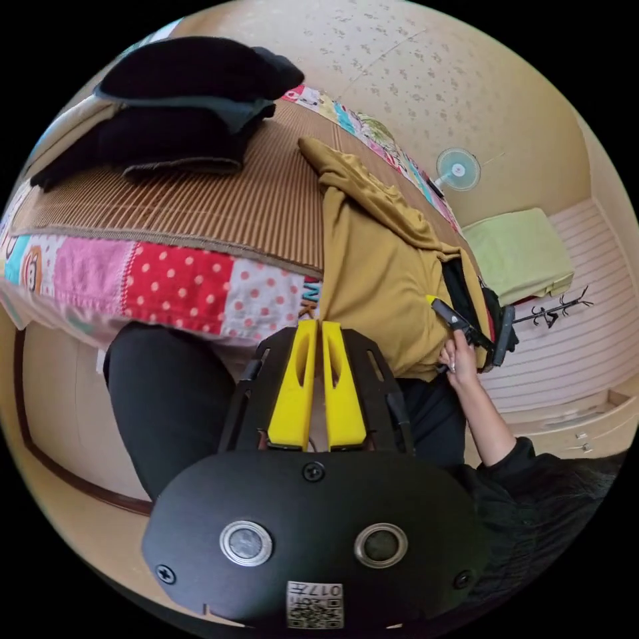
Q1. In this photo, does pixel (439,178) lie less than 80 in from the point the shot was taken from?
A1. yes

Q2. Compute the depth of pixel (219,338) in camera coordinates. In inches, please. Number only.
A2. 7.4

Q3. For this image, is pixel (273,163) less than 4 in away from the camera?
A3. no

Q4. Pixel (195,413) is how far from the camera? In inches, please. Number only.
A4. 5.0

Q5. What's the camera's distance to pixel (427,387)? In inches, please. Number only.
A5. 18.5

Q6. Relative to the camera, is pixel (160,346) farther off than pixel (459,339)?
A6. no

